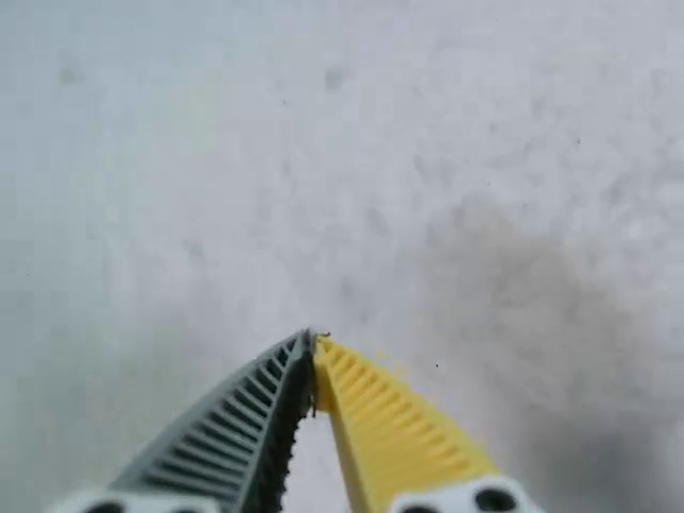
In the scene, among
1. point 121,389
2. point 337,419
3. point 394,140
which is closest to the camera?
point 337,419

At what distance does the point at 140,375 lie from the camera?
0.614 feet

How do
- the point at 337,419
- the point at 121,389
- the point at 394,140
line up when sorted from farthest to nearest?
the point at 394,140, the point at 121,389, the point at 337,419

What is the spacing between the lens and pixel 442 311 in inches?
7.61

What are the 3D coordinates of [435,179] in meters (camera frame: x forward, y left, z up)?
(0.210, -0.045, 0.031)

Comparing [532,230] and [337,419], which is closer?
[337,419]

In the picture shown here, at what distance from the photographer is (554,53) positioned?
228 millimetres

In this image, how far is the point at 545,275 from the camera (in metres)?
0.20

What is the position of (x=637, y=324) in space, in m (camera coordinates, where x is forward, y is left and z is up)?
(0.192, -0.120, -0.029)

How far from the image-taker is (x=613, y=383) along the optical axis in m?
0.19

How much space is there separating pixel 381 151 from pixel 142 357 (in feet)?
0.43

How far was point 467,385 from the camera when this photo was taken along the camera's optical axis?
18.5 cm

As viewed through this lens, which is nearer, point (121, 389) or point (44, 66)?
point (121, 389)

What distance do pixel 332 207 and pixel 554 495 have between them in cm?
13.6

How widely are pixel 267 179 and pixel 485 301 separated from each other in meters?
0.10

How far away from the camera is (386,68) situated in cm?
22.6

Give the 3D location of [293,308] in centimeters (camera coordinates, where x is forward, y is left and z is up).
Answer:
(19.4, 1.5, -2.3)

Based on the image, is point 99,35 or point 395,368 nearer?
point 395,368

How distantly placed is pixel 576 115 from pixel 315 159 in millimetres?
119

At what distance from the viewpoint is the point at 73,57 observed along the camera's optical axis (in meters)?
0.23

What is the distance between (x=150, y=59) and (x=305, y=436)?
18.1 centimetres

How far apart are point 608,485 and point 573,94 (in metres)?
0.16

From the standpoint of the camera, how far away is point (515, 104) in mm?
220
